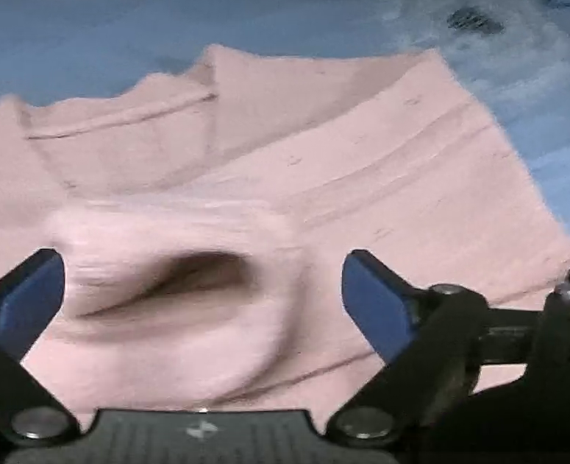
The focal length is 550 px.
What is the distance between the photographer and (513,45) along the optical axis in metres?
0.428

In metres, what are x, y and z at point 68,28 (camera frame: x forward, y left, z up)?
(0.431, 0.188, 0.176)

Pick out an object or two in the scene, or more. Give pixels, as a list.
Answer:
- pink knitted sweater [176,177]
- blurred pink sleeve cuff [176,303]

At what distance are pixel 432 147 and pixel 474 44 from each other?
0.156m

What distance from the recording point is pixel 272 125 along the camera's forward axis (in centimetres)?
34.4

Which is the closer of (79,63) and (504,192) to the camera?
(504,192)

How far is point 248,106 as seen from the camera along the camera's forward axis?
351mm

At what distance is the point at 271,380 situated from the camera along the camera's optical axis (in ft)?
0.765

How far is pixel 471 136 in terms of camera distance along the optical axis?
1.076ft

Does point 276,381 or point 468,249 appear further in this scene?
point 468,249

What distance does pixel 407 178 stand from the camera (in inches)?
12.49

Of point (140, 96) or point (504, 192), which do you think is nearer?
point (504, 192)

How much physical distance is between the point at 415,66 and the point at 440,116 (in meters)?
0.047

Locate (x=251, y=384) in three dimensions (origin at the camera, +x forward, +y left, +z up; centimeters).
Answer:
(22.6, 1.3, -6.4)

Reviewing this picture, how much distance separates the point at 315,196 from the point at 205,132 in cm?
8.6

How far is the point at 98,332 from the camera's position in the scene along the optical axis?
0.698ft

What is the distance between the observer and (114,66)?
389 mm

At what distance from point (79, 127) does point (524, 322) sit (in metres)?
0.304
